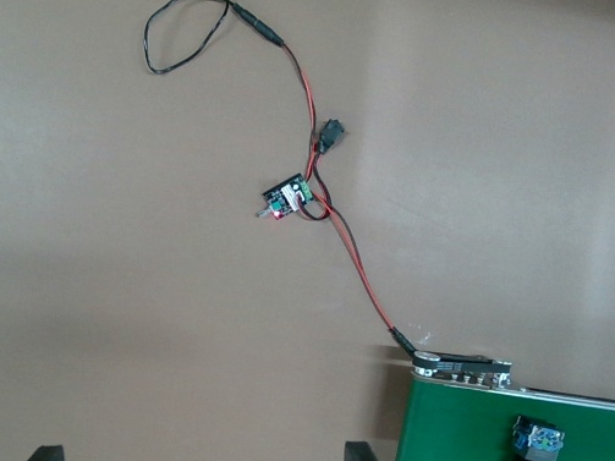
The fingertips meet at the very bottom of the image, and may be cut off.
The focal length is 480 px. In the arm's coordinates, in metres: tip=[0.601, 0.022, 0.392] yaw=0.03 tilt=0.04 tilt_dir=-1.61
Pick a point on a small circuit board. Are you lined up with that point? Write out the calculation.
Small circuit board: at (284, 197)
Where the gripper would land: (230, 284)
Offset right in the picture ~ 0.064 m
Offset up in the picture ~ 0.101 m
Picture right, in the arm's axes = (cos(yaw), sin(yaw)) = (cos(0.03), sin(0.03)) = (1.000, 0.030)
Picture up, in the arm's axes = (-sin(yaw), cos(yaw)) = (-0.030, 1.000)
Move = offset right * picture right + offset up * picture up = 0.064 * (1.000, 0.030) + 0.101 * (-0.030, 1.000) = (0.061, 0.103) m
Goal = tip + move = (0.601, 0.022) + (0.061, 0.103) = (0.662, 0.125) m
Distance to move = sqrt(0.061**2 + 0.103**2) = 0.120 m
Lined up (within 0.02 m)? 0.120 >= 0.02, so no
